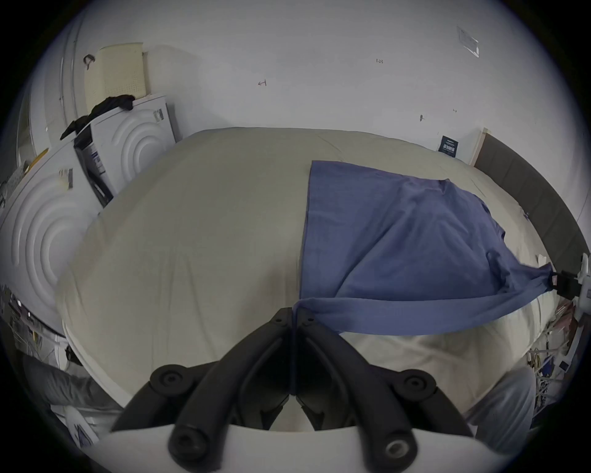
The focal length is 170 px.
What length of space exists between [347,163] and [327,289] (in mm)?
364

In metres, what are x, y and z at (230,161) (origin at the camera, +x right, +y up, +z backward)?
(-0.204, 0.235, -0.486)

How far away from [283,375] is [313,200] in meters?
0.30

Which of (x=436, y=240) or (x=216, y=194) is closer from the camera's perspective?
(x=436, y=240)

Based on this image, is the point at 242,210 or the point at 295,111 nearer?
the point at 242,210

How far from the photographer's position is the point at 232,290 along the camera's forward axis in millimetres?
219

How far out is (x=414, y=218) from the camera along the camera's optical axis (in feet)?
0.91

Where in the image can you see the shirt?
[400, 240]

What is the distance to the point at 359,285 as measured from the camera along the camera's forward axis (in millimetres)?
205

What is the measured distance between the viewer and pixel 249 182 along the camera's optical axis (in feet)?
1.29

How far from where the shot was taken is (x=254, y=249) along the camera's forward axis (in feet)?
0.86

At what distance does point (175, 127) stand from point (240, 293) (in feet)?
4.32

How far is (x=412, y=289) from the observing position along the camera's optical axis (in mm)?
195

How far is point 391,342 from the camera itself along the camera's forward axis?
169mm

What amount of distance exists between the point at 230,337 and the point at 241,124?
111.8cm

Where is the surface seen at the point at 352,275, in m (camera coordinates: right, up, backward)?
(0.072, -0.050, -0.214)

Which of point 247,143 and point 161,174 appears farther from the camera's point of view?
point 247,143

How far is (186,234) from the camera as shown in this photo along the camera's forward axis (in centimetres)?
28.5
